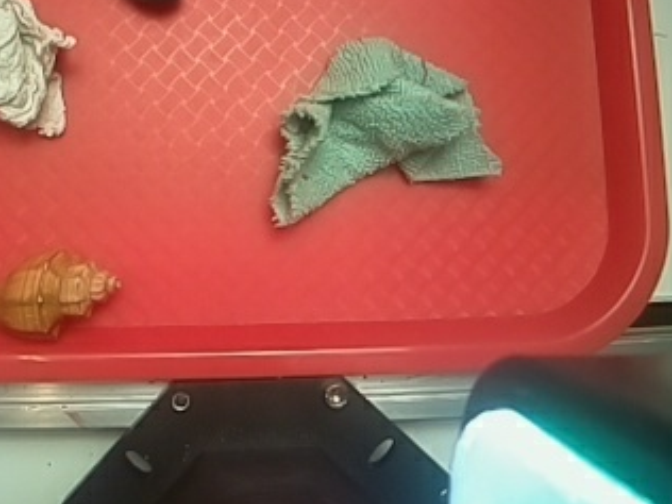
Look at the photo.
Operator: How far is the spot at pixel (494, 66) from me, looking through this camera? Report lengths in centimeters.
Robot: Its depth is about 30.9 cm.
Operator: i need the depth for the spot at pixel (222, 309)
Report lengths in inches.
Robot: Approximately 11.4 in.
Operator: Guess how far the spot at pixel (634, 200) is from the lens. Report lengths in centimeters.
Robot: Estimated at 31.5 cm.
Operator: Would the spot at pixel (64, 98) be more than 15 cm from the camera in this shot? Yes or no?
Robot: yes
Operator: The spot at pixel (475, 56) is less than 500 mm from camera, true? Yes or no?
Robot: yes
